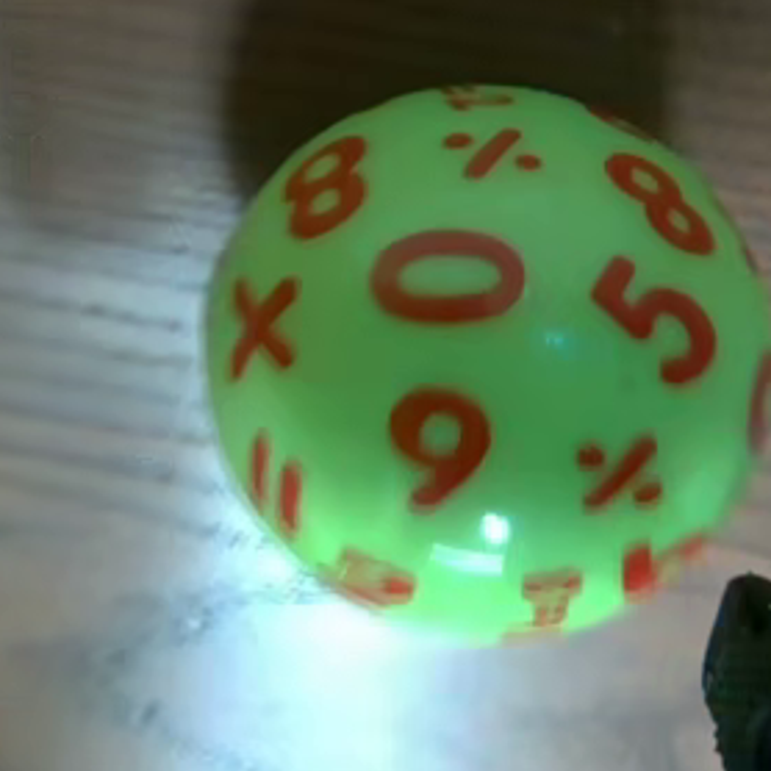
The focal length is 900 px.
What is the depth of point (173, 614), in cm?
17.3
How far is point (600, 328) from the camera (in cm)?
8.0
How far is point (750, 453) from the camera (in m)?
0.089
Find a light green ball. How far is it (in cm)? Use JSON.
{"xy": [486, 356], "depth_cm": 8.0}
